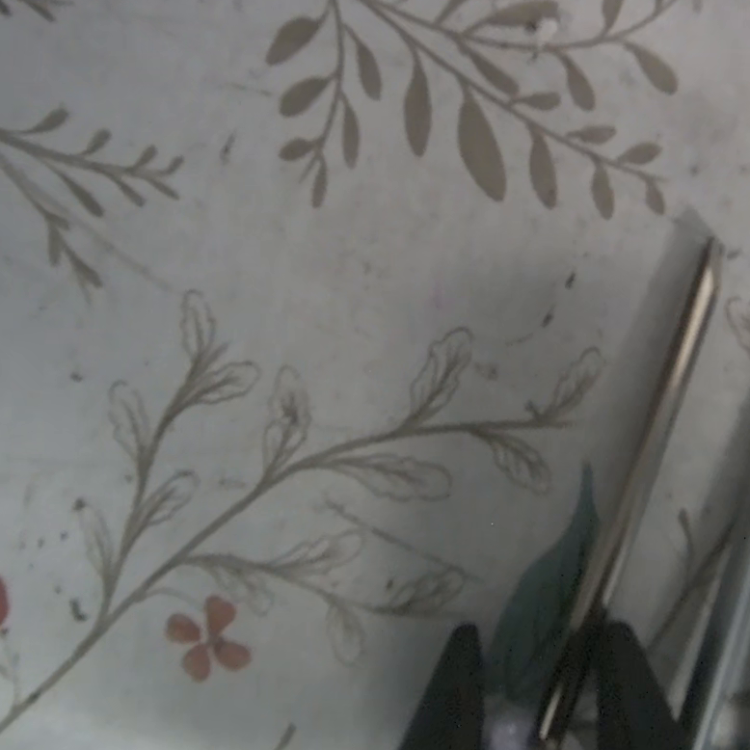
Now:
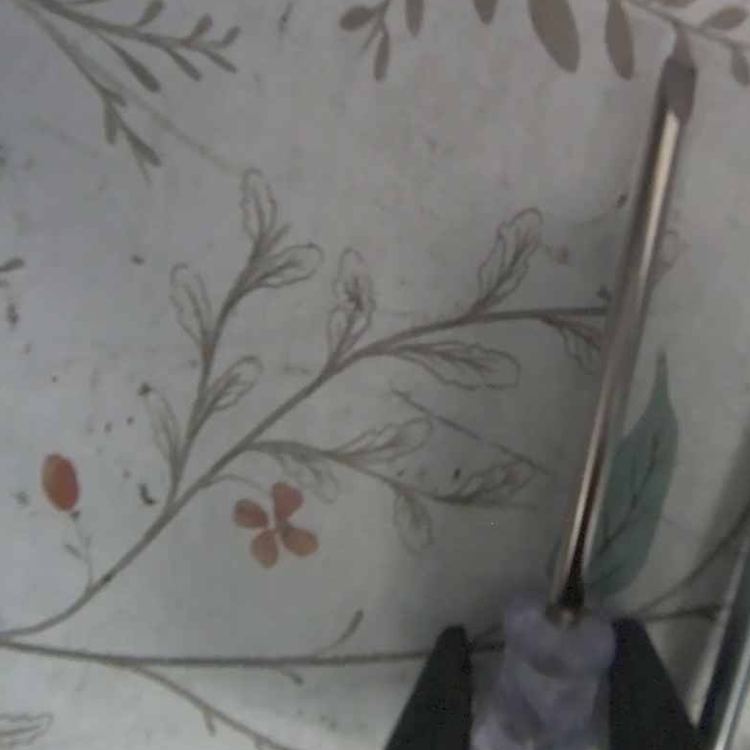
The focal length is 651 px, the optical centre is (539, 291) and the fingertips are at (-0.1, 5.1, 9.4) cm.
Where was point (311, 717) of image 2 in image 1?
out of view
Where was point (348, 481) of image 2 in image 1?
[282, 593]
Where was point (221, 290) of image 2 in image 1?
[158, 406]
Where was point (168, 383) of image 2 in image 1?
[103, 498]
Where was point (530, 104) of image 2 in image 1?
[460, 230]
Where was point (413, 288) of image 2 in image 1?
[347, 403]
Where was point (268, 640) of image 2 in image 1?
out of view
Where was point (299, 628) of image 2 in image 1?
[230, 743]
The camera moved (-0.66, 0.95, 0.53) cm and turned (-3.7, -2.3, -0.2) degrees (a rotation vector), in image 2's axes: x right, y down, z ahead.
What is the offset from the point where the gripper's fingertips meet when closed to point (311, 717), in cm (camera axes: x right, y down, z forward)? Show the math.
In image 1: out of view, so can't triangulate
Estimated depth ≈ 10.1 cm
Right of the camera ≈ -3.5 cm
Down from the camera ≈ 6.2 cm
Offset = (right, down, depth) - fingertips = (-3.5, 6.2, 10.1) - (-0.1, 5.1, 9.4) = (-3.4, 1.1, 0.7) cm
Between the fingers? maybe
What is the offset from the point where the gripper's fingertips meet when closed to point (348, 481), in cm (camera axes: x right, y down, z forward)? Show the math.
In image 1: (282, 593)
Lens distortion: small, but non-square pixels can throw off triangulation
Estimated depth ≈ 9.6 cm
Right of the camera ≈ -2.8 cm
Down from the camera ≈ 2.6 cm
Offset = (right, down, depth) - fingertips = (-2.8, 2.6, 9.6) - (-0.1, 5.1, 9.4) = (-2.7, -2.5, 0.2) cm
Between the fingers? no
